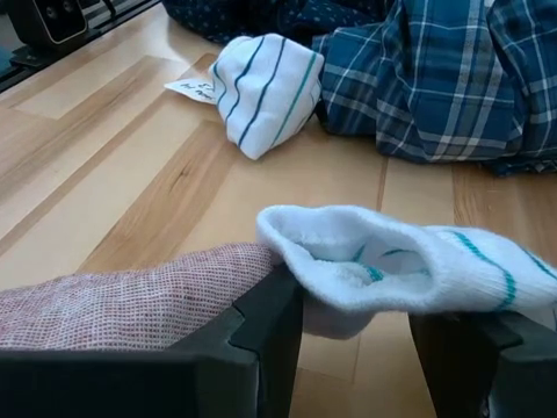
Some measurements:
When the pink garment near column 173, row 301 and the cloth near column 266, row 69 are compared by distance to the fingertips, the closer is the pink garment.
When the navy dotted garment near column 224, row 19 and the blue plaid garment near column 523, row 85 are compared by distance to the fingertips, the closer is the blue plaid garment.
To line the gripper up with the paper tag, it needs to move 4.2 in to the left.
Aligning the fingers with the paper tag, as seen in the wrist camera, takes a vertical move of 1.7 in up.
